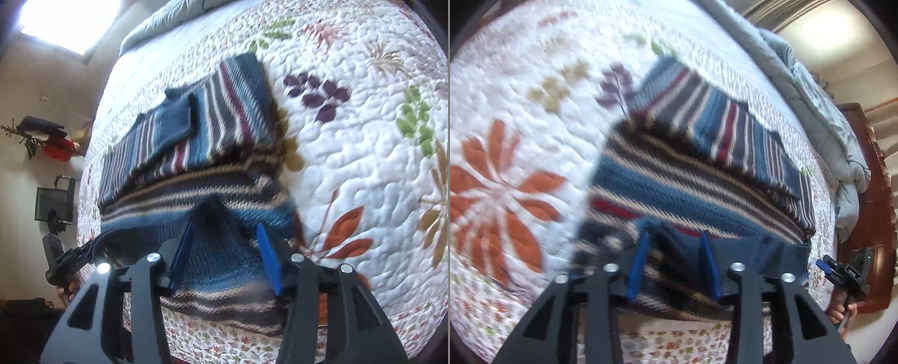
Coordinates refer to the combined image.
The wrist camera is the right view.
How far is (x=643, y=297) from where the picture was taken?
0.135 m

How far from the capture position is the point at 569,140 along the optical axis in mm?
144

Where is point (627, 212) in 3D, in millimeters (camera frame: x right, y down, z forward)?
(-43, 20, 155)

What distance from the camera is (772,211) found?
0.289 metres

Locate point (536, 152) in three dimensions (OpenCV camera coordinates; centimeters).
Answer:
(-13.0, -3.6, 12.1)

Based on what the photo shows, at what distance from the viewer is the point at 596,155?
0.522ft

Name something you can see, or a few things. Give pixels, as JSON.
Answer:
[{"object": "wooden headboard", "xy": [879, 196]}, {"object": "quilted floral bedspread", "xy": [520, 117]}]

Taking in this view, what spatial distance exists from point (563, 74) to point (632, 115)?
11.9 cm

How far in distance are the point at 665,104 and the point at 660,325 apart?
10.29 inches

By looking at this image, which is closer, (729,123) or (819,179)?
(729,123)

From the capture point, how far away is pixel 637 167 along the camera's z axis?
0.558 feet

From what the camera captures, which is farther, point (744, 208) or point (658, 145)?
point (744, 208)

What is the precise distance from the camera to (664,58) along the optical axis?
0.228 meters

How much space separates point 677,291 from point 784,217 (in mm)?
281

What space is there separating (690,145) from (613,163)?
0.096m

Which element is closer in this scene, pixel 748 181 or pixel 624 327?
pixel 624 327

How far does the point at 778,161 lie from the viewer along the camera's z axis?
318mm

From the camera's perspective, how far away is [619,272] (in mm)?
72
